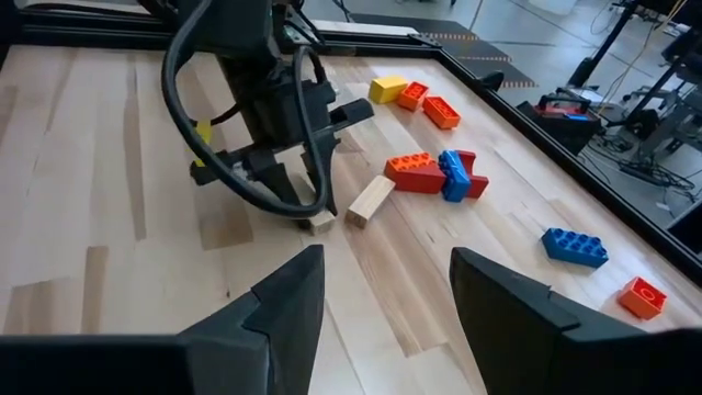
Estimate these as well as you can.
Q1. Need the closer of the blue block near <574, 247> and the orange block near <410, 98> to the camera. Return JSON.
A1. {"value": "blue block"}

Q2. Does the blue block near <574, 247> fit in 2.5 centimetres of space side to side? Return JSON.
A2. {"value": false}

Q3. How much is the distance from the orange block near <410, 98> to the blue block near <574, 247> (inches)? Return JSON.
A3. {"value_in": 12.8}

